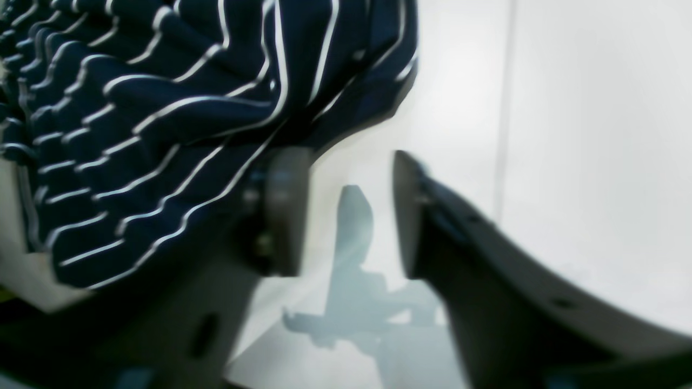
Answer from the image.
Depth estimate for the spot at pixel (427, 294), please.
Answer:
The camera is 6.9 in from the spot at pixel (427, 294).
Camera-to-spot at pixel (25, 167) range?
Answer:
Somewhere near 10.4 in.
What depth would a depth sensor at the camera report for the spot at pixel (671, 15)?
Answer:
5.1 in, roughly.
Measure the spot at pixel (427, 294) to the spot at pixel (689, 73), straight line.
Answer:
The distance is about 6.4 in.
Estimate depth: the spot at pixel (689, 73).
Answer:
5.1 in.
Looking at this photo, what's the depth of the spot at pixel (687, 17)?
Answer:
Roughly 5.0 in from the viewpoint.
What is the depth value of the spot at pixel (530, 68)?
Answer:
Around 5.9 in.
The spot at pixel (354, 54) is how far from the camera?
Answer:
That's 6.1 in.
